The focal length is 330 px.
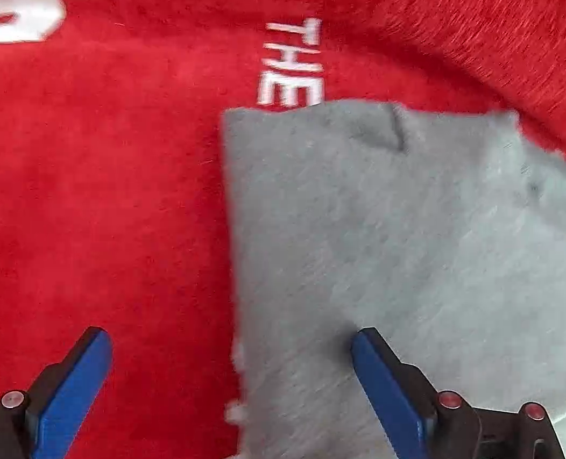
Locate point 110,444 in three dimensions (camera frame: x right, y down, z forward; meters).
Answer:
(-0.071, 0.094, 0.108)

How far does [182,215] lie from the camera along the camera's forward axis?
0.143 metres

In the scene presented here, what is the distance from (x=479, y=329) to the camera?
132mm

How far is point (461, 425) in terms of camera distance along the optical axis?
0.061 m

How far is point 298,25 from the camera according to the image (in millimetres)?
182

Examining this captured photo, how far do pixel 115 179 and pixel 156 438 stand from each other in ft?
0.399

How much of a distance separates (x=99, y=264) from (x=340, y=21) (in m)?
0.189

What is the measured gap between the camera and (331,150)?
0.482 feet

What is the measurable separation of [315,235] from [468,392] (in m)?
0.101

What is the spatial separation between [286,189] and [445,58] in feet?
0.475

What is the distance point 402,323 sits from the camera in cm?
12.4

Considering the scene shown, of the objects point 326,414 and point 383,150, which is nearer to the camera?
point 326,414

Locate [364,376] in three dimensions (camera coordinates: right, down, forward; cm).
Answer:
(2.8, 4.8, 10.1)

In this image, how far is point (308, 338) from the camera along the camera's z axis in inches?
4.46

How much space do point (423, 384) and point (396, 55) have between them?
19.0 cm

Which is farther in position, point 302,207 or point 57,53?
point 57,53

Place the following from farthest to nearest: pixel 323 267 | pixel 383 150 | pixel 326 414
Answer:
pixel 383 150 → pixel 323 267 → pixel 326 414

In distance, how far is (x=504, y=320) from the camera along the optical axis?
0.450 ft

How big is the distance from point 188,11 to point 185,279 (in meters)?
0.169

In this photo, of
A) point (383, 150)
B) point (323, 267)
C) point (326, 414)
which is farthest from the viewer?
point (383, 150)

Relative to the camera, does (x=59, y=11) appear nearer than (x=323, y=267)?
No

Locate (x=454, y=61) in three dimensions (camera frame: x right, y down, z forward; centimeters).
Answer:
(11.3, -10.6, 17.2)

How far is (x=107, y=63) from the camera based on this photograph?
165 mm
